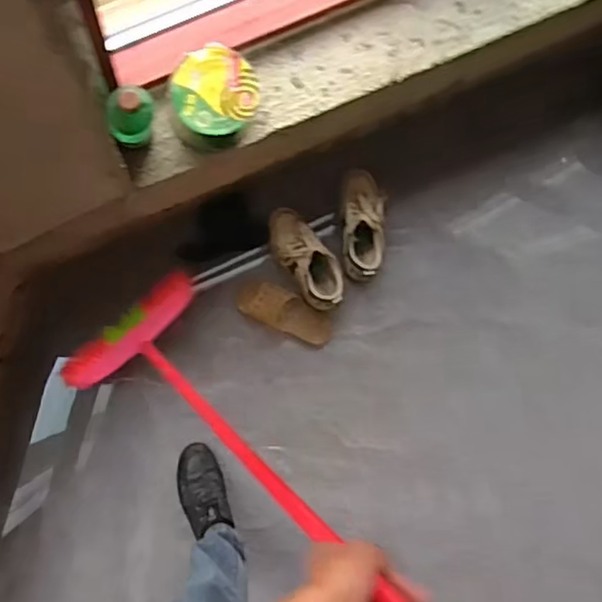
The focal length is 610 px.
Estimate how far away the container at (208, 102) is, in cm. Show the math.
Endpoints: (213, 42), (213, 150)
True size ≈ 17.8 cm
Size in the image = 150 - 42 = 108 px
Depth = focal length * true size / size in the image = 610 * 17.8 / 108 = 100.5 cm
